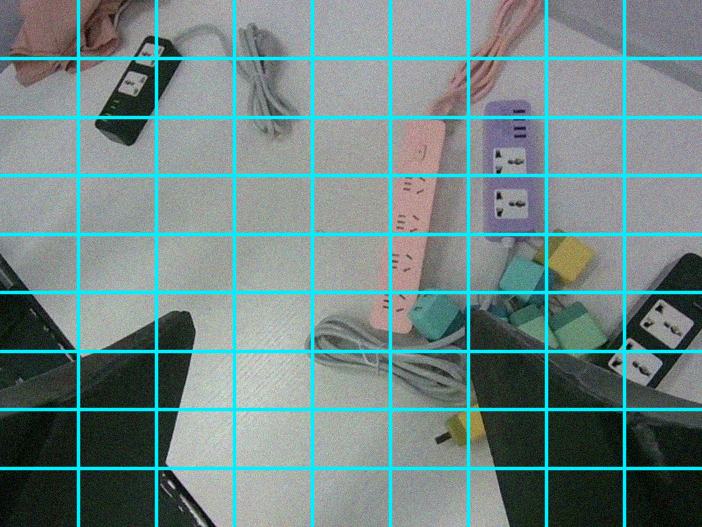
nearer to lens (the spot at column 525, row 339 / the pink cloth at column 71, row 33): The spot at column 525, row 339.
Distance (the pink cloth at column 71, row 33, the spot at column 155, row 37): 13.0 cm.
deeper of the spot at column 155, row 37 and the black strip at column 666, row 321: The spot at column 155, row 37.
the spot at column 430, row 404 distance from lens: 48.3 cm.
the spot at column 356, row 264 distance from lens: 54.2 cm.
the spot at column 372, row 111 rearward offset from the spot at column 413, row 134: 8.4 cm.
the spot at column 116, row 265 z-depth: 59.1 cm.
